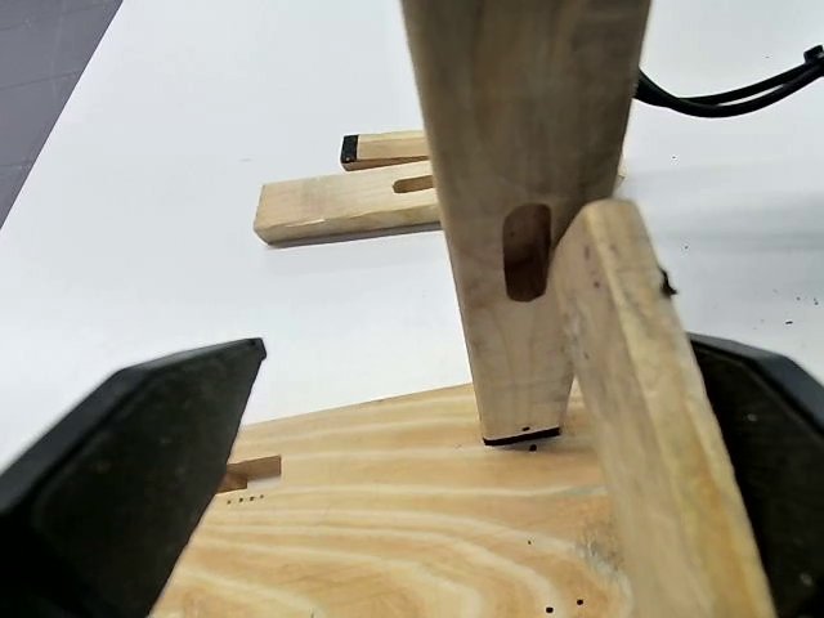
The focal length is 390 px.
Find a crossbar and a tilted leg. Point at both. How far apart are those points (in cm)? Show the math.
Crossbar: at (643, 424), depth ≈ 6.0 cm
Tilted leg: at (514, 193), depth ≈ 7.5 cm
Difference in the image plane ≈ 4.4 cm
Depth difference = 7.5 - 6.0 = 1.5 cm
Distance = √(difference in the image plane² + depth difference²) = √(4.4² + 1.5²) = 4.6 cm
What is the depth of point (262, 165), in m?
0.309
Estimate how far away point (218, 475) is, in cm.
7.8
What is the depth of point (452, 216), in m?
0.078
